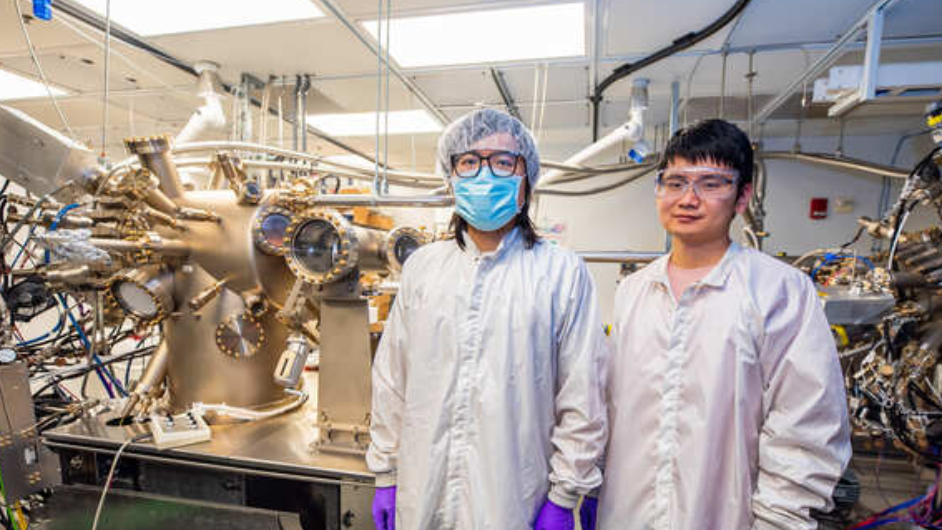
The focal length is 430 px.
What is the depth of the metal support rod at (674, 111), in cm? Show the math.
Opposite edges: (676, 78), (673, 135)
Real size ~ 34.6 cm
Size in pixels = sqrt((676 - 673)**2 + (135 - 78)**2) = 57 px
Distance from the camera = focal length * real size / size in pixels = 430 * 34.6 / 57 = 261.0 cm
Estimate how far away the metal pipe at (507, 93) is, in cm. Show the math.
Opposite edges: (493, 67), (517, 117)
Real size ~ 35.5 cm
Size in pixels = sqrt((517 - 493)**2 + (117 - 67)**2) = 55 px
Distance from the camera = focal length * real size / size in pixels = 430 * 35.5 / 55 = 277.5 cm
